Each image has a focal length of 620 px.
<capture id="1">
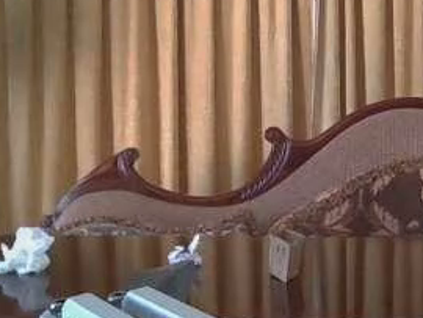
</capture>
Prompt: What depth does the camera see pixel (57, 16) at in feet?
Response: 9.9 feet

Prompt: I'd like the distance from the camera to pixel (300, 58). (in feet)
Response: 9.2 feet

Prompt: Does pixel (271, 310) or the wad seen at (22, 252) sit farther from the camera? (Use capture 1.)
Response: the wad seen at (22, 252)

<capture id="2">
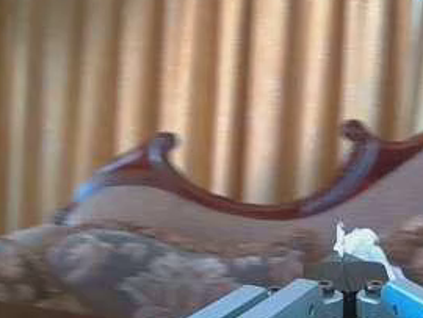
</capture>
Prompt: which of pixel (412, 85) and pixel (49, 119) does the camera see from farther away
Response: pixel (49, 119)

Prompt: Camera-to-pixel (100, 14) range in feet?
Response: 8.2 feet

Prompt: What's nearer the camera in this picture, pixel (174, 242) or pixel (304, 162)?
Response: pixel (174, 242)

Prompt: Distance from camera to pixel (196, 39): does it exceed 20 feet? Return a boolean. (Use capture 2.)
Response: false

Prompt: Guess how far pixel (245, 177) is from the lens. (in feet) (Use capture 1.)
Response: 9.5 feet

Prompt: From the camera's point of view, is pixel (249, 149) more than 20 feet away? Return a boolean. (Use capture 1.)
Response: false

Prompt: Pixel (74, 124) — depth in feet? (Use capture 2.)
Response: 8.5 feet

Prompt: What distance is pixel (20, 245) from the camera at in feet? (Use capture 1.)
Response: 3.2 feet

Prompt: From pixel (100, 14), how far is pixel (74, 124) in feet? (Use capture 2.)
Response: 1.5 feet

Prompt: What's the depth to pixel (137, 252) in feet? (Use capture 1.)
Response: 3.5 feet

